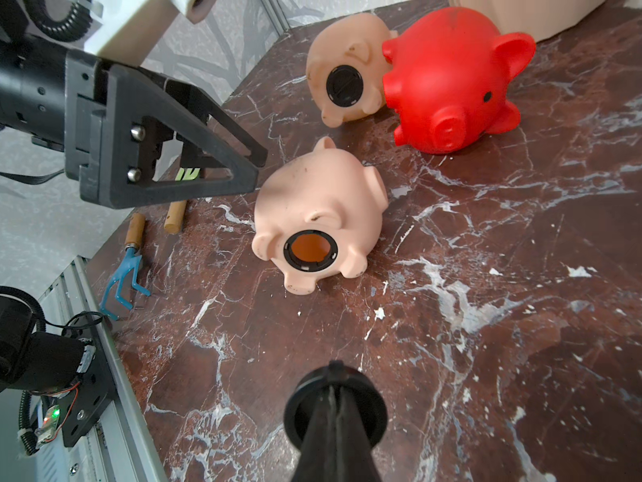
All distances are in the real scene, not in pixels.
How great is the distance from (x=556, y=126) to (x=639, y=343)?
180 millimetres

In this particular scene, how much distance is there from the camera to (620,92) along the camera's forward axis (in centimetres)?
22.5

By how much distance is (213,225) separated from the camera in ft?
1.383

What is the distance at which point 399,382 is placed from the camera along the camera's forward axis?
0.658ft

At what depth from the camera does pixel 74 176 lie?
0.161 m

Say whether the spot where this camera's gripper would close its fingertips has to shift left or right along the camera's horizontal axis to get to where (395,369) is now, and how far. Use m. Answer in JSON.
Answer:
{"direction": "right", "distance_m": 0.053}

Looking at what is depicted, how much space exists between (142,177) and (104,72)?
5.2 cm

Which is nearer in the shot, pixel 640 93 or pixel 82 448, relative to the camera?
pixel 640 93

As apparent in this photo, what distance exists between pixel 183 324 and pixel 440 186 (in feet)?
1.106

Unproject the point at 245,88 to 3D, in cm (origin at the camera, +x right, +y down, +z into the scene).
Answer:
(-17.5, -33.4, 64.6)

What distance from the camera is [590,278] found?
0.573 ft

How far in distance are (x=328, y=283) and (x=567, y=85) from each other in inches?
11.60

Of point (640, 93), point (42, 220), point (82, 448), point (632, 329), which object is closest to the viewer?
point (632, 329)

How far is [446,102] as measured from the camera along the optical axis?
220mm

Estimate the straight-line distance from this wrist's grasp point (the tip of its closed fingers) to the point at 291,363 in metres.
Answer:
0.167

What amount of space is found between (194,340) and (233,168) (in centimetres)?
23.5

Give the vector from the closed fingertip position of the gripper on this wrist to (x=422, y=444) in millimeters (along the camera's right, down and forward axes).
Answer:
(63, 75, 82)

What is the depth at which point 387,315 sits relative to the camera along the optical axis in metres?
0.229

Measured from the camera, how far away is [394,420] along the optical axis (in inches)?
7.49

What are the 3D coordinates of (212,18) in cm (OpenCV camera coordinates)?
(-25.4, -48.9, 65.4)

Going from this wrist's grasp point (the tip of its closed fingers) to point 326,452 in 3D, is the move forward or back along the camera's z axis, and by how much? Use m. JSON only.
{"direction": "back", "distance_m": 0.030}

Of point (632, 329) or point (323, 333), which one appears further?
point (323, 333)

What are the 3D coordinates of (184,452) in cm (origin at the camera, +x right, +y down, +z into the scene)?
(-12.7, 18.5, 25.8)

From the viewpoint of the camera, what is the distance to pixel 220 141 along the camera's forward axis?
6.42 inches

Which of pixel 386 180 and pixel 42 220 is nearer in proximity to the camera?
pixel 386 180

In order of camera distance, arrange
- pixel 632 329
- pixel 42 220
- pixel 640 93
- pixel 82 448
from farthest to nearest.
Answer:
1. pixel 42 220
2. pixel 82 448
3. pixel 640 93
4. pixel 632 329

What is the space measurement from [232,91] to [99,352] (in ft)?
2.037
